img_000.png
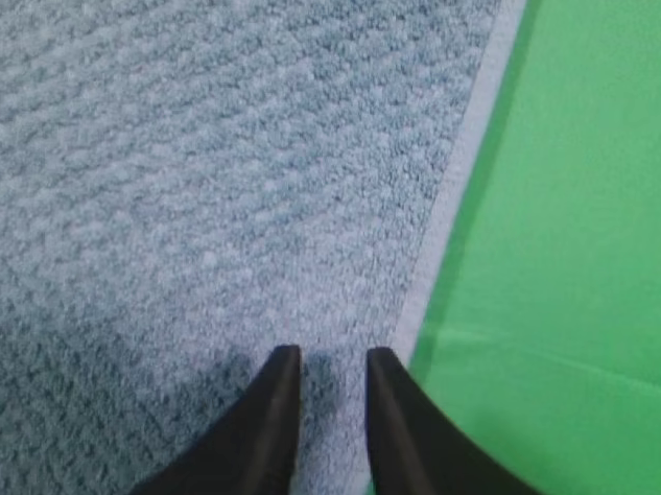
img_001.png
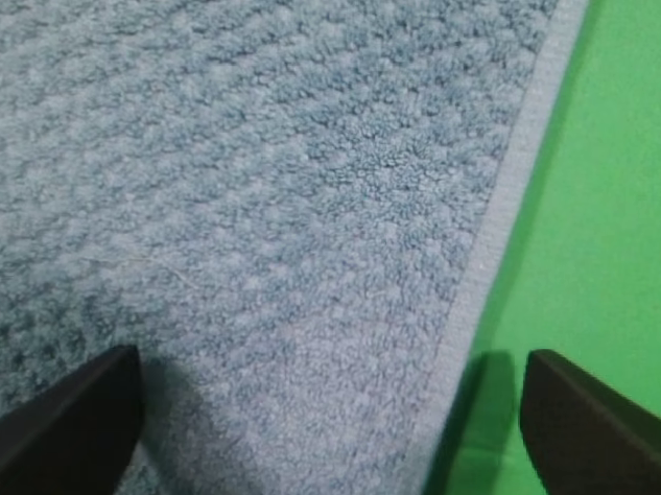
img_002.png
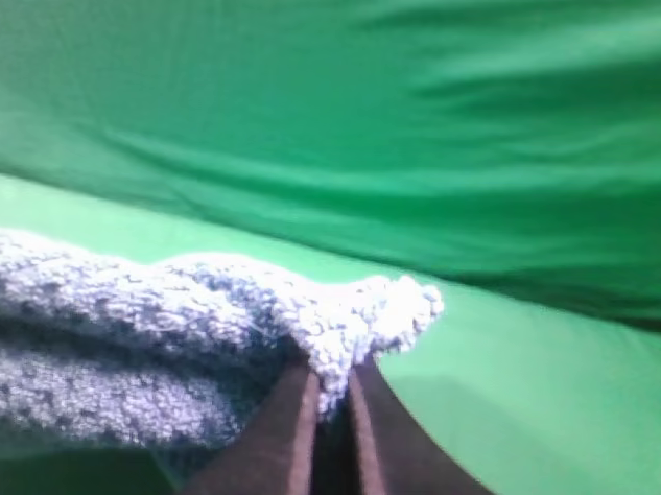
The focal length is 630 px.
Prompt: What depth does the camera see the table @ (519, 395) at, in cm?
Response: 53.3

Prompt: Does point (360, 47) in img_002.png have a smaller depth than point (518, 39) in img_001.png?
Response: no

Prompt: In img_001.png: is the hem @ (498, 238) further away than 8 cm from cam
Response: yes

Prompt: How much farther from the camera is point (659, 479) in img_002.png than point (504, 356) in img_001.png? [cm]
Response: 35.3

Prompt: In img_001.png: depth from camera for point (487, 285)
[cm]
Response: 14.1

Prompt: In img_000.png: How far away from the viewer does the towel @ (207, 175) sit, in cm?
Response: 16.9

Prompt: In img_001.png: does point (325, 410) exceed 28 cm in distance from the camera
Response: no

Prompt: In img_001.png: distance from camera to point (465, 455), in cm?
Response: 14.8

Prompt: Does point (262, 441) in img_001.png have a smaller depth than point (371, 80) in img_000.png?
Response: yes

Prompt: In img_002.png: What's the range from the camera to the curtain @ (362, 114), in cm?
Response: 47.8

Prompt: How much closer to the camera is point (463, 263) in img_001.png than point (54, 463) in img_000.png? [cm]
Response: 3.7

